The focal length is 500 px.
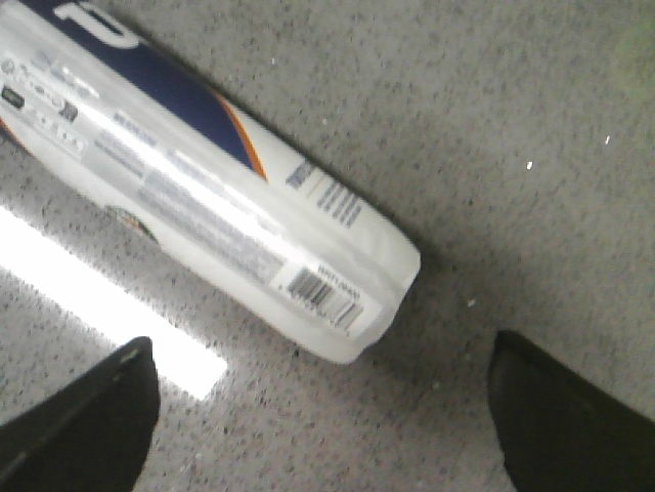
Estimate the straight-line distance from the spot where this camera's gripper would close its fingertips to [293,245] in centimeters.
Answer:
9.5

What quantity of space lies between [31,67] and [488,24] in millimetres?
242

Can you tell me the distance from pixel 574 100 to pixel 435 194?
0.10 metres

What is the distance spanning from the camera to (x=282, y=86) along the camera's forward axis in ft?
0.92

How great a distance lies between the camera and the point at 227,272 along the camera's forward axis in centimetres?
20.5

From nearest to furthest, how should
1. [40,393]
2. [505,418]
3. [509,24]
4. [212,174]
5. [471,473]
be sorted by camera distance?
[505,418] < [212,174] < [40,393] < [471,473] < [509,24]

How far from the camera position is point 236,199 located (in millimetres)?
204

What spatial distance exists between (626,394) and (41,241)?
1.101ft

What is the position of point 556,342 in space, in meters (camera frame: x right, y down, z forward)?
(0.134, 0.063, 0.293)

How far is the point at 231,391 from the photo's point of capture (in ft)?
0.88

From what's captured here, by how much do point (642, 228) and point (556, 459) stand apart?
0.27 meters

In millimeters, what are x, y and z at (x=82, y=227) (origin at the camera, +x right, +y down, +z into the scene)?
(-125, -4, 263)

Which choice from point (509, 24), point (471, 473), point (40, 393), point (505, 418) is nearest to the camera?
point (505, 418)

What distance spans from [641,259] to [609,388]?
7.8 cm

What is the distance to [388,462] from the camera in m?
0.28

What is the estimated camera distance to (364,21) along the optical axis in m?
0.29

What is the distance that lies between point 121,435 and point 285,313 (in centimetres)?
11.5

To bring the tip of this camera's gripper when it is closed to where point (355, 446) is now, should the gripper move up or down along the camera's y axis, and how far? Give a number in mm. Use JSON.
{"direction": "down", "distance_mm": 83}

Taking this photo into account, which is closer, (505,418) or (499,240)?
(505,418)

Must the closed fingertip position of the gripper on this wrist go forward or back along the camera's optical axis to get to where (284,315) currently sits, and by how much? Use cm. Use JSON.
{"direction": "forward", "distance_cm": 9.2}

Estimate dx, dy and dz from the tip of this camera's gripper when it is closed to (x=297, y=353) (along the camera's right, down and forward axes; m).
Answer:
(-0.018, 0.033, 0.157)

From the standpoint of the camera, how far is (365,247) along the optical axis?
216 mm

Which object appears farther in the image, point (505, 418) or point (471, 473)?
point (471, 473)

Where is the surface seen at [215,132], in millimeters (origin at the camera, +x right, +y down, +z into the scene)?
(-45, -42, 208)

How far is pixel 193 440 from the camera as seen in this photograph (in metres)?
0.26

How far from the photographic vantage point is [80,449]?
8.1 centimetres

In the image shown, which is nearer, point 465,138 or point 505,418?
point 505,418
